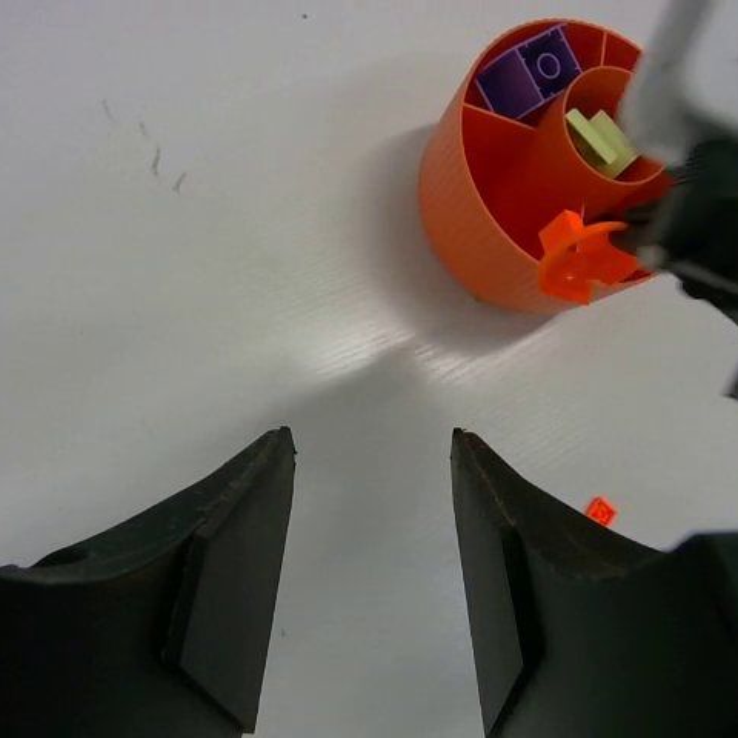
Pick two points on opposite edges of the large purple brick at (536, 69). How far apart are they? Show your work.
True span ≈ 5.2 cm
Endpoints: (485, 103), (571, 48)
Span in pixels = √((571 − 485)² + (103 − 48)²) = 102 px
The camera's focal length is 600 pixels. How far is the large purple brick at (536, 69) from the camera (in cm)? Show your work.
Depth = focal length × true span ÷ span in pixels = 600 × 5.2 ÷ 102 = 30.6 cm
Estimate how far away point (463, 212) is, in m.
0.309
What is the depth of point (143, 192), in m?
0.341
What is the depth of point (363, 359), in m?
0.362
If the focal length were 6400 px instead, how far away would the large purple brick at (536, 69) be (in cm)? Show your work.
Depth = focal length × true span ÷ span in pixels = 6400 × 5.2 ÷ 102 = 326.3 cm
